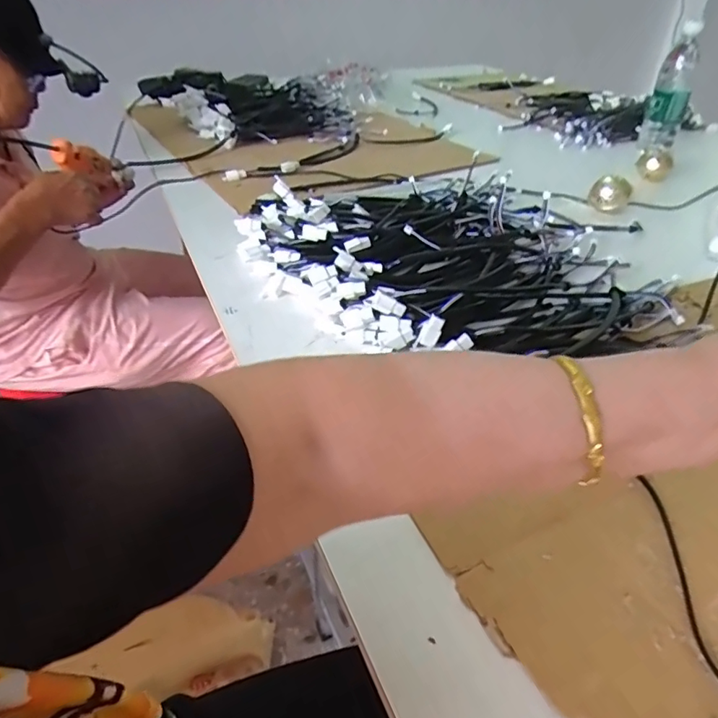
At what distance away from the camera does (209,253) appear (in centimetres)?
115.4

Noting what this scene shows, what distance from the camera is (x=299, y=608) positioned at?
1.15 metres

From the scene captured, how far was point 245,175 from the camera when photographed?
0.90 m

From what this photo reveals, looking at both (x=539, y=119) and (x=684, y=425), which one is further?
(x=539, y=119)

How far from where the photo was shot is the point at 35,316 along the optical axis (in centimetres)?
94.1

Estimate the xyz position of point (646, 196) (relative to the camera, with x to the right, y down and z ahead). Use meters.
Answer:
(0.520, -0.293, 0.931)

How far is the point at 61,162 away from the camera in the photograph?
2.776ft

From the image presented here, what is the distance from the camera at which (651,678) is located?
0.926 ft

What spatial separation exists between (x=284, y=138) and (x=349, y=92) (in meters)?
0.35

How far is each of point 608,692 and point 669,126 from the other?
3.746ft

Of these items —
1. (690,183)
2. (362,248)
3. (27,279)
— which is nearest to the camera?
(362,248)

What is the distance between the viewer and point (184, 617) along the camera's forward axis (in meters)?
0.93

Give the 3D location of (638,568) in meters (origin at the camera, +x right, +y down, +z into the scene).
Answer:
(0.176, 0.132, 0.329)

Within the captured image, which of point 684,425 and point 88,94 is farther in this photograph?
point 88,94

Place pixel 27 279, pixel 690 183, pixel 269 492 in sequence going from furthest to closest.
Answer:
pixel 690 183 > pixel 27 279 > pixel 269 492

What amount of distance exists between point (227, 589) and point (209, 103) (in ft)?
3.52

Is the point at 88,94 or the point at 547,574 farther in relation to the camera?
the point at 88,94

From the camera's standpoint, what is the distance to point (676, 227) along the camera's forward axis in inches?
29.68

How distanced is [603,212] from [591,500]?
0.60 m

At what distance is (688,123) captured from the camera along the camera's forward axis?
124.0 centimetres

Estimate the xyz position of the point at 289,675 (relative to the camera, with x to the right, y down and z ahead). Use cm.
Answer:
(-6.8, 30.7, 51.4)

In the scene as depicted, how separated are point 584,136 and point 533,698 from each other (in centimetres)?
115.1

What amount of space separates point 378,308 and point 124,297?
71.0 centimetres
